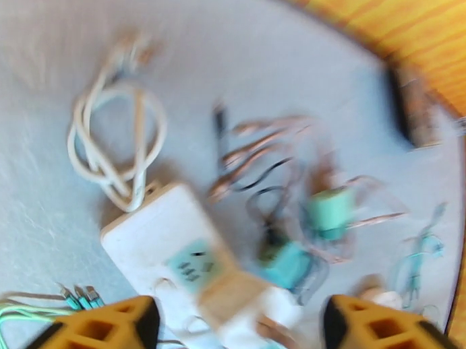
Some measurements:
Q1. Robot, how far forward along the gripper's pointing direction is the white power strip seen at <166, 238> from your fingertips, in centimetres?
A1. 9.4 centimetres

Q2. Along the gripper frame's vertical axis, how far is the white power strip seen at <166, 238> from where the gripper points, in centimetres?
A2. 5.5 centimetres down

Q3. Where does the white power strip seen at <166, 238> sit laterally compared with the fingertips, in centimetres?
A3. 5.3 centimetres to the left

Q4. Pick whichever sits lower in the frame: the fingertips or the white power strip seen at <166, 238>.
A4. the fingertips

